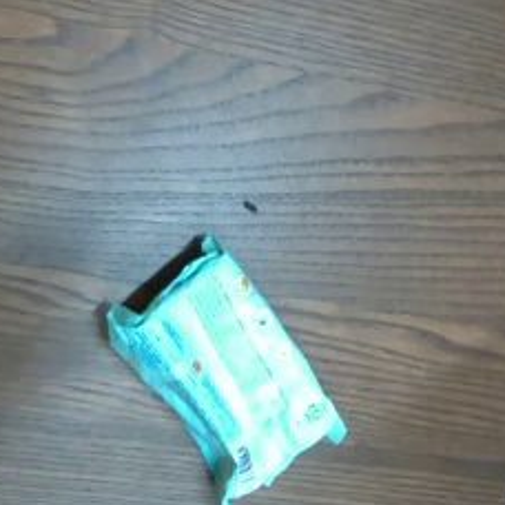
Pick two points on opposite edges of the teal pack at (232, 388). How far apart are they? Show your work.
True size ≈ 10.9 cm
Edges: (164, 287), (285, 468)
Size in the image = √((285 - 164)² + (468 - 287)²) = 218 px
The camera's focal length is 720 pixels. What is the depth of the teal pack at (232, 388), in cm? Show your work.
Depth = focal length × true size / size in the image = 720 × 10.9 / 218 = 36.0 cm
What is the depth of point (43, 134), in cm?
35.3
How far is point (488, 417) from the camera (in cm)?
40.0
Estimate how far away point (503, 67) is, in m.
0.404
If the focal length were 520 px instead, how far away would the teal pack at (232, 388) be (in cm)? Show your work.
Depth = focal length × true size / size in the image = 520 × 10.9 / 218 = 26.0 cm
